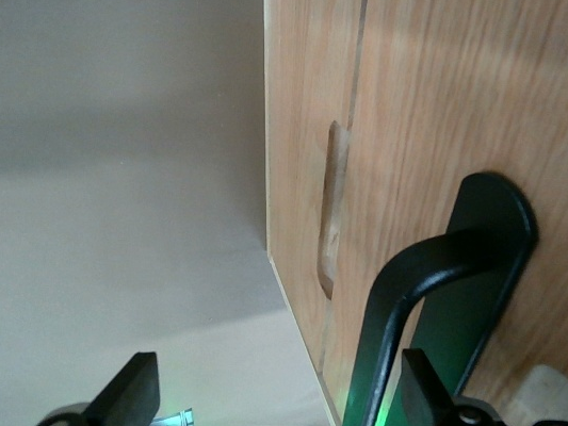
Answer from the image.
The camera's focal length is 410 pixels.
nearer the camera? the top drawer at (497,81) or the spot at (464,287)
top drawer at (497,81)
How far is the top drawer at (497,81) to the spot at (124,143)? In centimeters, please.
30.2
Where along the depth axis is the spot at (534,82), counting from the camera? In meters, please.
0.094
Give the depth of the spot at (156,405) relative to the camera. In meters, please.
0.149
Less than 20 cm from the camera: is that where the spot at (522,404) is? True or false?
True.
